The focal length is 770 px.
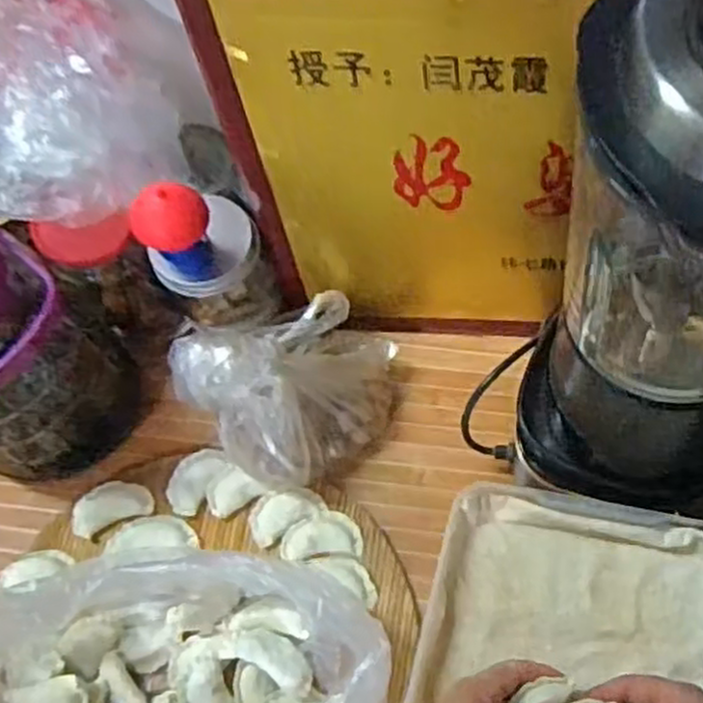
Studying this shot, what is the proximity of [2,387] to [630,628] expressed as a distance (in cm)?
50.9

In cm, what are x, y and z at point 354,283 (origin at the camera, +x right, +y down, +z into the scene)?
(1.1, -5.6, 73.6)

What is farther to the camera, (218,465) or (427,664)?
(218,465)

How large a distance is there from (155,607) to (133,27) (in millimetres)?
432

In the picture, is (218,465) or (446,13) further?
(218,465)

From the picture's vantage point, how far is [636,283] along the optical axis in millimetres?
488

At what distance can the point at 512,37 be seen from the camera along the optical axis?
0.51m

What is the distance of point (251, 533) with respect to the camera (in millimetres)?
662

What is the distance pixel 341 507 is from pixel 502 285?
0.26 meters

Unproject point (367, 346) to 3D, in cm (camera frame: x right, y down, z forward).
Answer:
(2.1, 0.1, 70.8)

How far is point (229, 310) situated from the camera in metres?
0.71

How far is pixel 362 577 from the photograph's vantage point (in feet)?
2.06

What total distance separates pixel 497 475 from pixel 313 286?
236mm

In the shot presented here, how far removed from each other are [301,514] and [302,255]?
226 millimetres

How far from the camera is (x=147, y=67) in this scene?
2.176 feet

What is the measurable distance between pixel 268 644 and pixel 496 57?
1.464 ft

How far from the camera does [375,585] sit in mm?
626

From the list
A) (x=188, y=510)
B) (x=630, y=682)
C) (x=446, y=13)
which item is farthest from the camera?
(x=188, y=510)

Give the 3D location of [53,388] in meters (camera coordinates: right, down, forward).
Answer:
(-0.232, 0.039, 0.689)

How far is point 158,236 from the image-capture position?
63.2cm

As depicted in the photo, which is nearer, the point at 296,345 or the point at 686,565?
the point at 686,565

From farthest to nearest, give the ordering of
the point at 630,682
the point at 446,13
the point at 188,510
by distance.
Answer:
1. the point at 188,510
2. the point at 446,13
3. the point at 630,682

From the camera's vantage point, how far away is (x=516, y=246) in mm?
703
